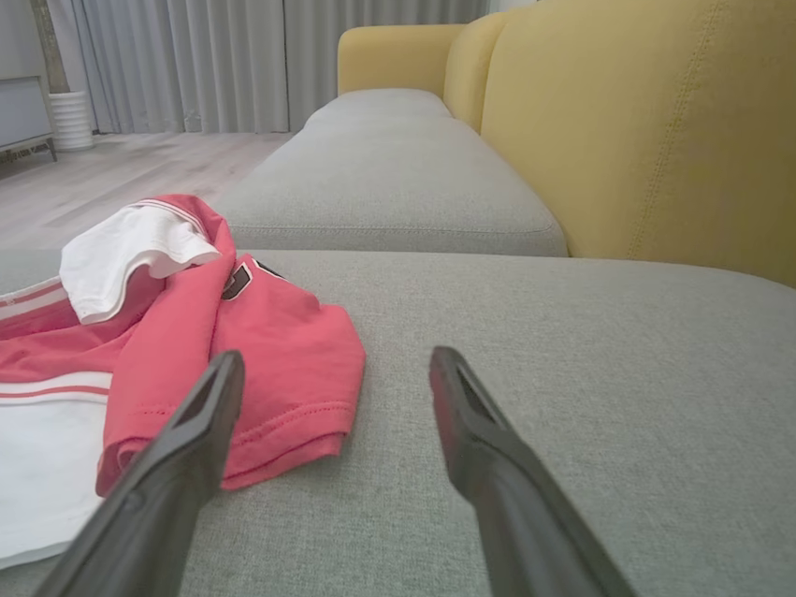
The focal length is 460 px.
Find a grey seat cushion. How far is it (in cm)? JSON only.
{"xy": [393, 184], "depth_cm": 73.4}
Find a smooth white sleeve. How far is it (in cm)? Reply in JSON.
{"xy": [144, 236], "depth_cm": 32.0}
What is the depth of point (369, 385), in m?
0.264
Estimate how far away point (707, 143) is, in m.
0.491
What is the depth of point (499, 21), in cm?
148.6
